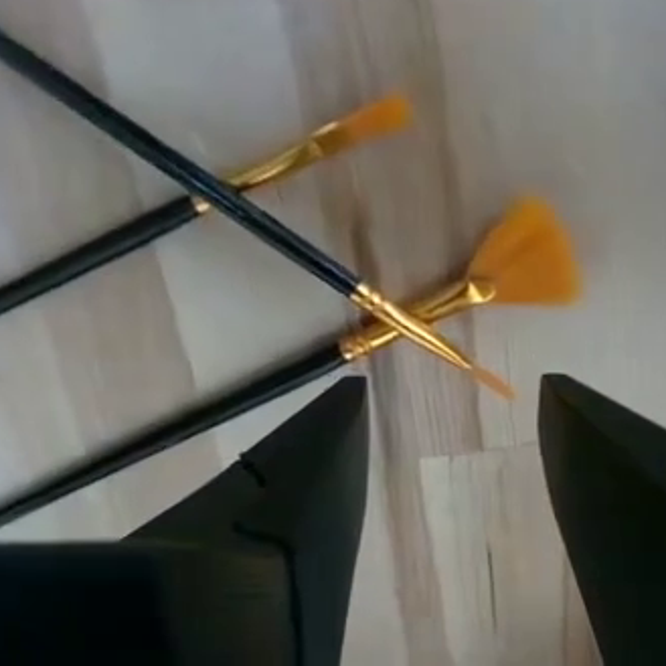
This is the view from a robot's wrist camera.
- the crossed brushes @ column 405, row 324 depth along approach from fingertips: 0.025 metres
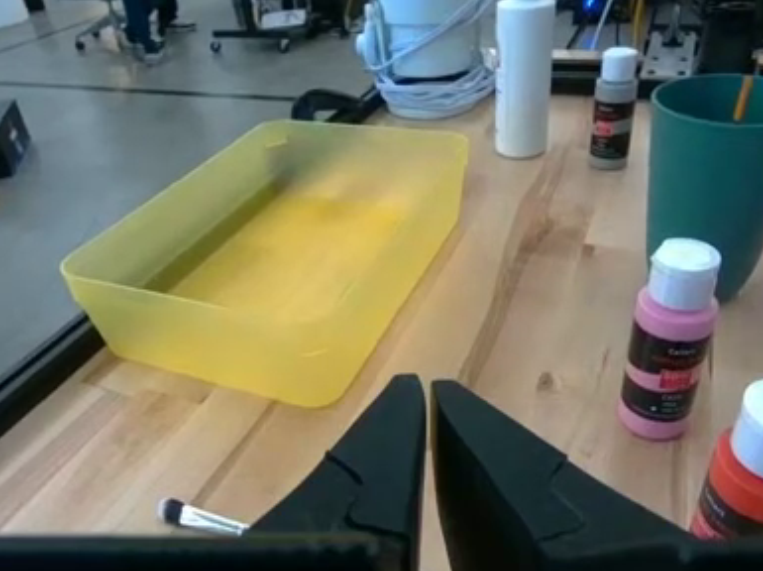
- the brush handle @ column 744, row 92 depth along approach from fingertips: 0.294 metres
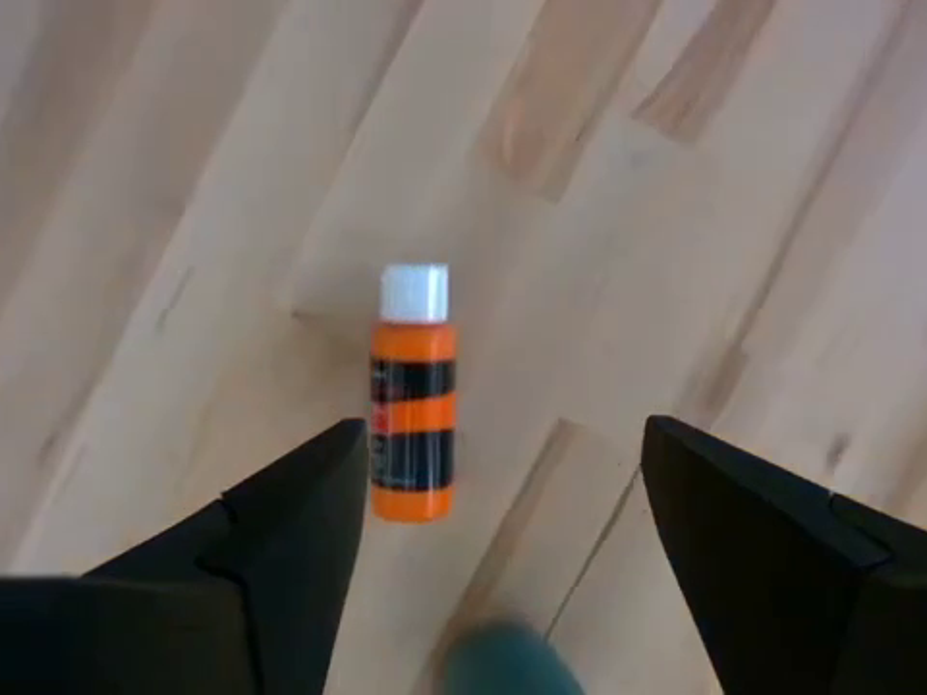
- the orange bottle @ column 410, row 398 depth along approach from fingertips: 0.117 metres
